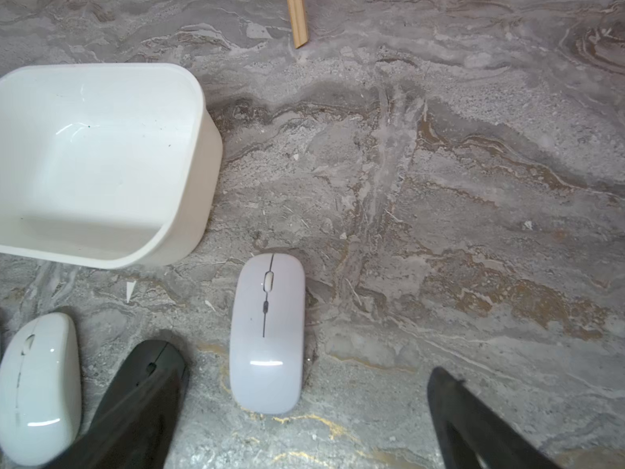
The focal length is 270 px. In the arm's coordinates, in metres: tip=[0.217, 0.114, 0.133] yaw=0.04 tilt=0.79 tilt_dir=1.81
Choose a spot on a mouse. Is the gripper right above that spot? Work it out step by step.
Mouse: pixel (269, 302)
Spot straight below the gripper: (335, 346)
Error right in the picture ≈ -0.047 m
Error up in the picture ≈ 0.030 m
Picture right, in the arm's axes = (cos(yaw), sin(yaw)) = (cos(0.04), sin(0.04)) = (0.999, 0.040)
Picture up, in the arm's axes = (-sin(yaw), cos(yaw)) = (-0.040, 0.999)
Move = error right × picture right + error up × picture up = -0.047 × (0.999, 0.040) + 0.030 × (-0.040, 0.999) = (-0.048, 0.028) m
Target = tip + move = (0.217, 0.114) + (-0.048, 0.028) = (0.169, 0.142) m
Length of the move = √((-0.048)² + 0.028²) = 0.056 m
Lined up (within 0.02 m)? 0.056 ≥ 0.02, so no
